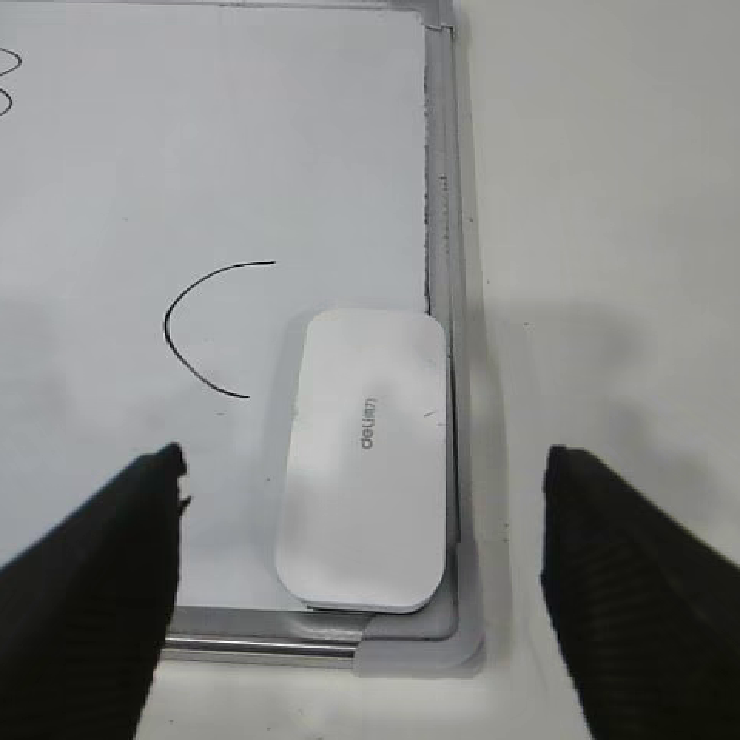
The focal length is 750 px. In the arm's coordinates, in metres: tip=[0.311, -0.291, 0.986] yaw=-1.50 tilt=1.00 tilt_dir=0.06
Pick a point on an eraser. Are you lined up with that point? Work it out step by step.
Eraser: at (363, 457)
Where the gripper would land if lowered vertically: (345, 688)
Error right in the picture ≈ 0.006 m
Error up in the picture ≈ 0.075 m
Picture right, in the arm's axes = (cos(yaw), sin(yaw)) = (cos(-1.50), sin(-1.50)) = (0.071, -0.997)
Picture up, in the arm's axes = (-sin(yaw), cos(yaw)) = (0.997, 0.071)
Move = error right × picture right + error up × picture up = 0.006 × (0.071, -0.997) + 0.075 × (0.997, 0.071) = (0.075, -0.001) m
Goal = tip + move = (0.311, -0.291) + (0.075, -0.001) = (0.386, -0.292) m
Length of the move = √(0.075² + (-0.001)²) = 0.075 m
Lined up (within 0.02 m)? 0.075 ≥ 0.02, so no
